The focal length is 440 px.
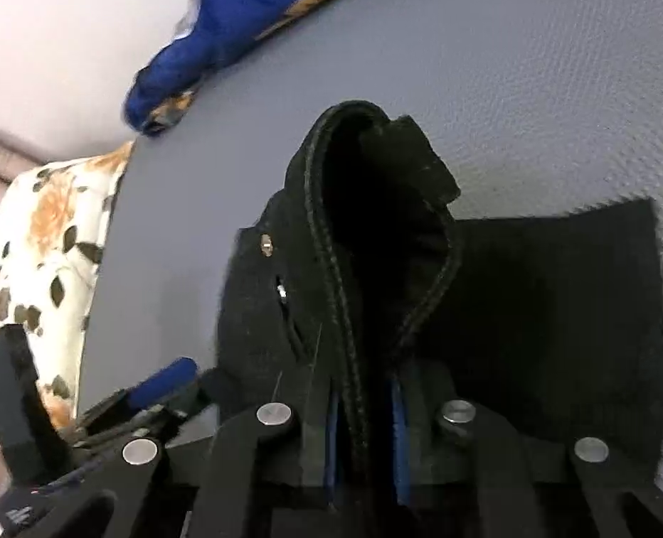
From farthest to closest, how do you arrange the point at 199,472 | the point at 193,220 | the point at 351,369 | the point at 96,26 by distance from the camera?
the point at 96,26, the point at 193,220, the point at 351,369, the point at 199,472

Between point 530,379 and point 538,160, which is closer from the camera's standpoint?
point 530,379

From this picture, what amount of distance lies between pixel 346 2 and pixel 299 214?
14.75 inches

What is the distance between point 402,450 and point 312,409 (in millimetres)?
21

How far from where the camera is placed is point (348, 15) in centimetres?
37.2

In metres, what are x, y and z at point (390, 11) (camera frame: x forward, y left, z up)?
(0.328, -0.048, 0.221)

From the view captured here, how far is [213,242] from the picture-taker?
42.4 cm

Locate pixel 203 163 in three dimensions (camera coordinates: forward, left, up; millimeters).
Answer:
(494, 153, 121)

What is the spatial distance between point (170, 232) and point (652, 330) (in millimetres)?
491

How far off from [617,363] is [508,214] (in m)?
0.097

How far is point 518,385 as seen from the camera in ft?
0.584

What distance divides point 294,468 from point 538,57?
0.828ft

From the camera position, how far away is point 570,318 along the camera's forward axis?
17.2 centimetres

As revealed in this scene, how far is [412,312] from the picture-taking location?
10.8 centimetres

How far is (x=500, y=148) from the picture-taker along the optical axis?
0.741 ft

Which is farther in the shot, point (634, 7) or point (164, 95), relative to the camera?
point (164, 95)

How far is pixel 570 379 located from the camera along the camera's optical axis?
16.4 centimetres

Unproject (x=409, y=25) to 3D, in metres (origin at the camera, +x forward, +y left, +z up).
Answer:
(0.307, -0.061, 0.193)

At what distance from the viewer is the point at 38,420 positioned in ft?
0.635

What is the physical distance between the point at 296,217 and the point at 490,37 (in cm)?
22.7

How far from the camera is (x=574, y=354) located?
6.55 inches

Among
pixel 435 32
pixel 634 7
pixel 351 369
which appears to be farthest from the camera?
pixel 435 32

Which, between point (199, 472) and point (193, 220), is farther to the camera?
point (193, 220)
